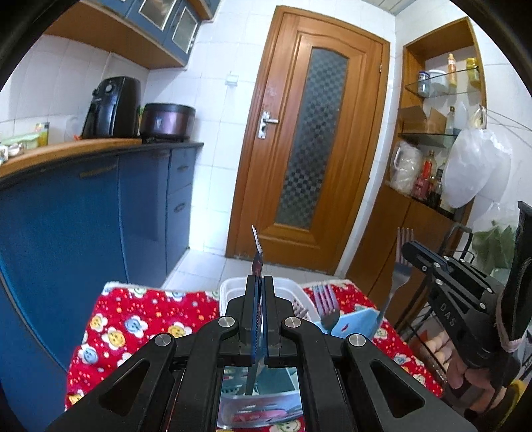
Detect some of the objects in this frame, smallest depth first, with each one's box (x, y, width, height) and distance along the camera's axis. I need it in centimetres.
1. blue plastic basket: [314, 308, 64, 31], 20.8 cm
2. white plastic basket: [219, 277, 101, 45], 32.5 cm
3. black air fryer: [81, 76, 60, 63], 53.9 cm
4. rice cooker: [139, 103, 57, 38], 86.5 cm
5. wooden door: [227, 7, 162, 265], 113.4 cm

